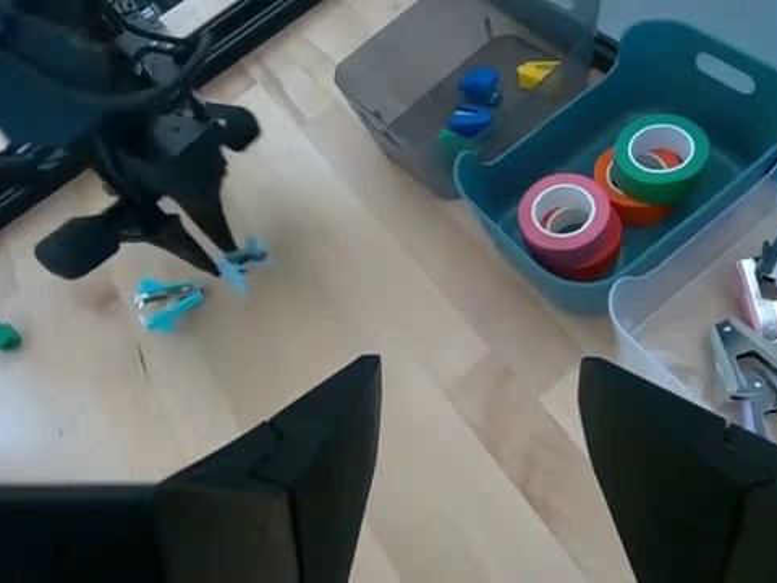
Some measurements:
Would pushing the tape toward the gripper mean moving it leftward in the camera's view? Return JSON. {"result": "yes"}
Tapping the tape on its right edge sends it which way, away from the centre or toward the centre of the image? Return JSON. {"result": "toward the centre"}
